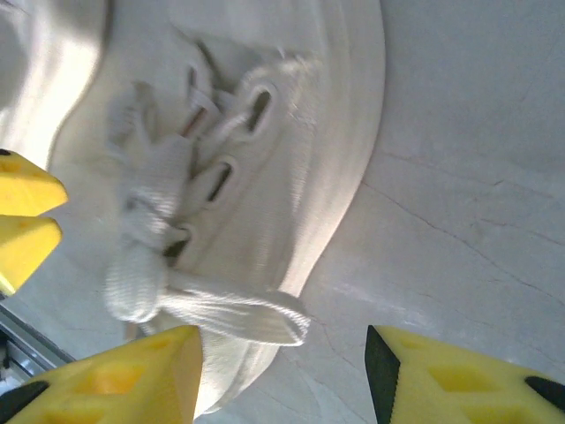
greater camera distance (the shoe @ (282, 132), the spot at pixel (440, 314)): The spot at pixel (440, 314)
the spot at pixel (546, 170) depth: 13 cm
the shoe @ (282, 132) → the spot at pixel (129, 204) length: 6 cm
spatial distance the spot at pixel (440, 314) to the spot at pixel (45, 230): 20 cm
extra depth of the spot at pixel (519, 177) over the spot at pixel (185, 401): 6 cm
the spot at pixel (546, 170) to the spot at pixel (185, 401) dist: 15 cm
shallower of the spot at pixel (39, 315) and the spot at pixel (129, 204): The spot at pixel (129, 204)
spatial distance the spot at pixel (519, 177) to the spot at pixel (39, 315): 43 cm
